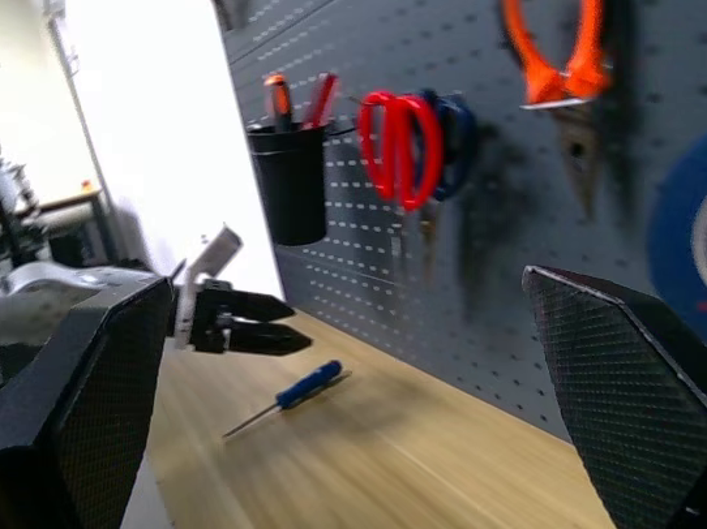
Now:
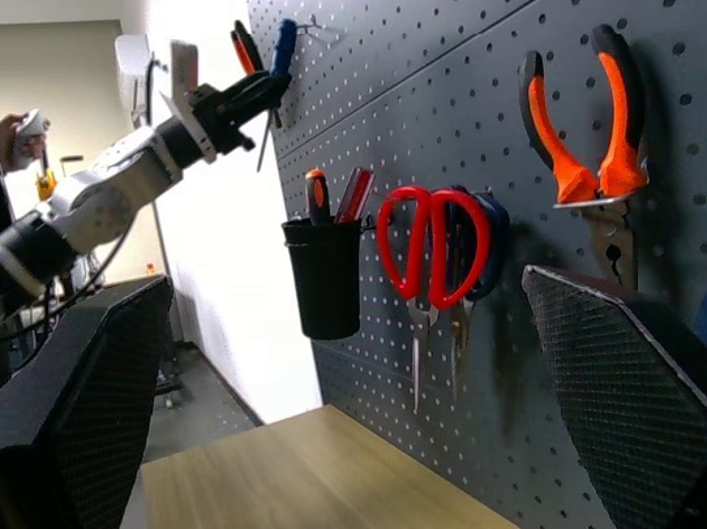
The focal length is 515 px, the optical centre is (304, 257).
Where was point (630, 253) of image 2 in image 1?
[592, 150]
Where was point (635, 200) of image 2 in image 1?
[601, 100]
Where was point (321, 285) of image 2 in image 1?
[289, 194]
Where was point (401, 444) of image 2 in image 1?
[366, 338]
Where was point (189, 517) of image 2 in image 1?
[175, 419]
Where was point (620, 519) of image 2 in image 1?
on the gripper
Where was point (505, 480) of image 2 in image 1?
[466, 359]
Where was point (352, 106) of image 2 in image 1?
[312, 5]
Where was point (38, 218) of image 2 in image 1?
moved
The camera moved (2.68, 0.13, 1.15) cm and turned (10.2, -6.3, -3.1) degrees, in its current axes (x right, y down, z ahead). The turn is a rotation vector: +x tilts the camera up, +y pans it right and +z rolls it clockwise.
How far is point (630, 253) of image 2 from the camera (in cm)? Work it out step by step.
In image 1: (592, 150)
Lens distortion: small
With the camera's turn undone = (592, 150) rotated by (-10.2, 6.3, 3.1) degrees = (668, 257)
Shift in x = 668 - 630 = 38 px
Pixels from centre = 668 - 304 = 364 px
Depth = (focal length * move right - pixels from centre * move ahead) / shift = (515 * 2.68 - 364 * 1.15) / 38 = (1380.2 - 418.6) / 38 = 961.6 / 38 = 25.3 cm
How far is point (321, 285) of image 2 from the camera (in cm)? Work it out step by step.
In image 1: (289, 194)
Lens distortion: small
With the camera's turn undone = (289, 194) rotated by (-10.2, 6.3, 3.1) degrees = (347, 287)
Shift in x = 347 - 321 = 26 px
Pixels from centre = 347 - 304 = 43 px
Depth = (focal length * move right - pixels from centre * move ahead) / shift = (515 * 2.68 - 43 * 1.15) / 26 = (1380.2 - 49.45) / 26 = 1330.75 / 26 = 51.2 cm
